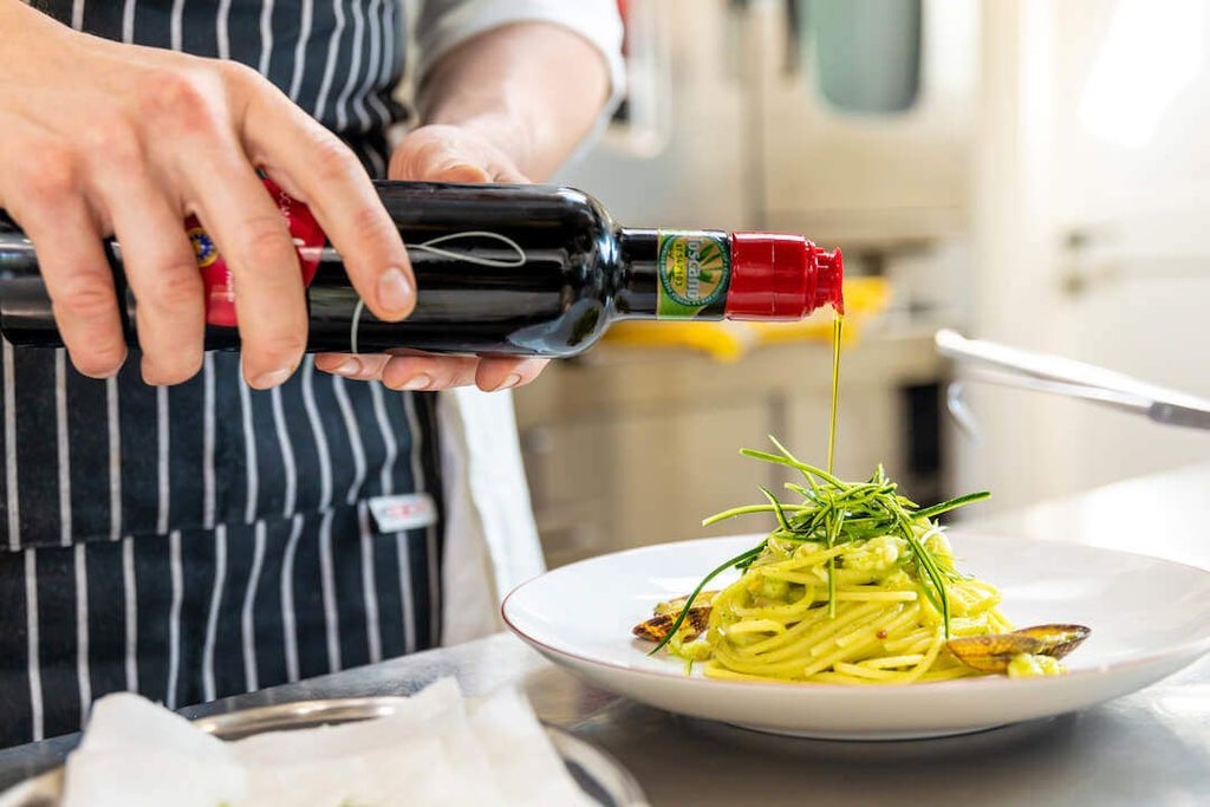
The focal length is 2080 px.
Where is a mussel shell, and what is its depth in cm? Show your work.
Position in the image: (1016, 645)
Opposite edges: (954, 655), (1091, 632)
Span in pixels = √((1091 - 954)² + (655 - 632)²) = 139 px
True span ≈ 4.8 cm
Distance = focal length · true span / span in pixels = 2080 · 4.8 / 139 = 71.8 cm
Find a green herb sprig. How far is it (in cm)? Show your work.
Position in the image: (838, 526)
Opposite edges: (704, 524), (988, 495)
Span in pixels = √((988 - 704)² + (524 - 495)²) = 285 px
True span ≈ 11.0 cm
Distance = focal length · true span / span in pixels = 2080 · 11.0 / 285 = 80.3 cm
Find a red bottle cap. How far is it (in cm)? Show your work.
Position in the image: (782, 278)
Opposite edges: (732, 274), (844, 279)
Span in pixels = √((844 - 732)² + (279 - 274)²) = 112 px
True span ≈ 4.2 cm
Distance = focal length · true span / span in pixels = 2080 · 4.2 / 112 = 78.0 cm
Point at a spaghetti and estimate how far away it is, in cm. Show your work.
Position in the image: (839, 593)
Opposite edges: (636, 629), (988, 583)
Span in pixels = √((988 - 636)² + (629 - 583)²) = 355 px
True span ≈ 13.3 cm
Distance = focal length · true span / span in pixels = 2080 · 13.3 / 355 = 77.9 cm
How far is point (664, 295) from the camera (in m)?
0.796
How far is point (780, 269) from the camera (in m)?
0.780
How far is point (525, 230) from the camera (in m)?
0.774
